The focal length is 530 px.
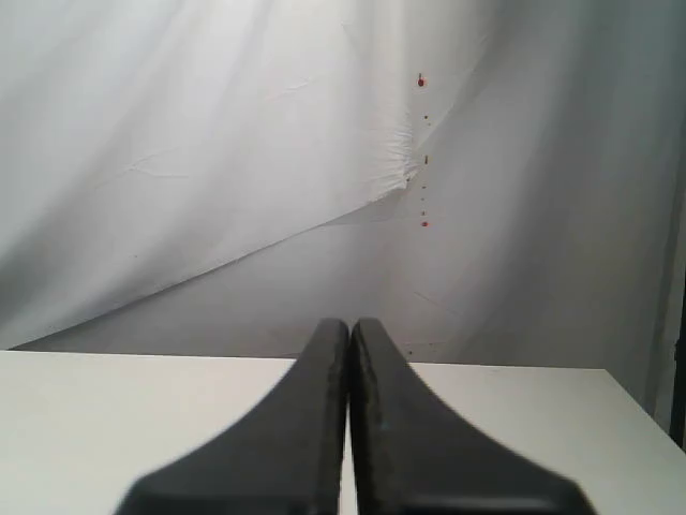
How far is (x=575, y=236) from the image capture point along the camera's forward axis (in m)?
0.801

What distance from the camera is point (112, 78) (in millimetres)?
734

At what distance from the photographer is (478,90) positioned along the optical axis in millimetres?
759

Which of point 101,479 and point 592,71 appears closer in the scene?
point 101,479

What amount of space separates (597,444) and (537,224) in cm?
36.8

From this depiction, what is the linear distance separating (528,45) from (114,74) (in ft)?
1.888

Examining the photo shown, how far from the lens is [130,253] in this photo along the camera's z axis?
30.91 inches

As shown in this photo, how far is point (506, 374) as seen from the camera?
0.630 metres

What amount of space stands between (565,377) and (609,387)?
4.7 centimetres

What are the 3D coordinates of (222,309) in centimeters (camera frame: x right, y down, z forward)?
(-18.4, 11.3, 81.7)

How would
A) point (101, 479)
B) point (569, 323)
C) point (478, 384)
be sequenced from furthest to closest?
point (569, 323) > point (478, 384) > point (101, 479)

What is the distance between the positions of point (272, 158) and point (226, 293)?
0.219 metres

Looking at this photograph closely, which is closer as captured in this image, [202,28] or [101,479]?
[101,479]

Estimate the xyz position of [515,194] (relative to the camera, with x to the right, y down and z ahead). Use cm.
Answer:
(25.8, -6.2, 79.0)

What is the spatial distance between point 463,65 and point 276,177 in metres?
0.312

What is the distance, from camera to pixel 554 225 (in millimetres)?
798

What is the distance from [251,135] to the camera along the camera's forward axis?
763 mm

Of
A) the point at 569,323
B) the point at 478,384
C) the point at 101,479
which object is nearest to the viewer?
the point at 101,479

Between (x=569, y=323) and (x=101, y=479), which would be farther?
(x=569, y=323)

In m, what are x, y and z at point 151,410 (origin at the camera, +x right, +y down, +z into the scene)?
(-0.191, 0.175, 0.534)

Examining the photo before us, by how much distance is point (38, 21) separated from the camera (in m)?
0.712

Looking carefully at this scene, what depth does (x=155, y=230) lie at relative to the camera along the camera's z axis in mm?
781

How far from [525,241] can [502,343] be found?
168 mm
